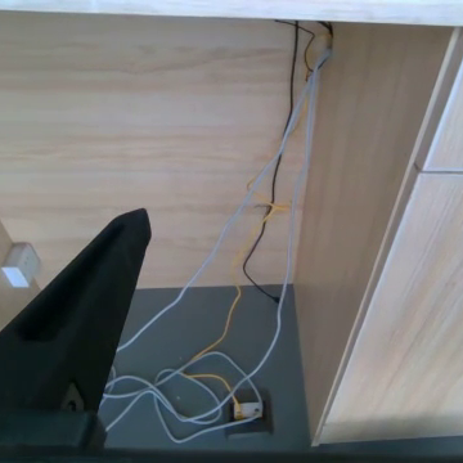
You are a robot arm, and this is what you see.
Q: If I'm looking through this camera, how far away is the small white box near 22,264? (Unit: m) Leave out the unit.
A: 1.041
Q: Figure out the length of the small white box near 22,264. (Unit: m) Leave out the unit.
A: 0.107
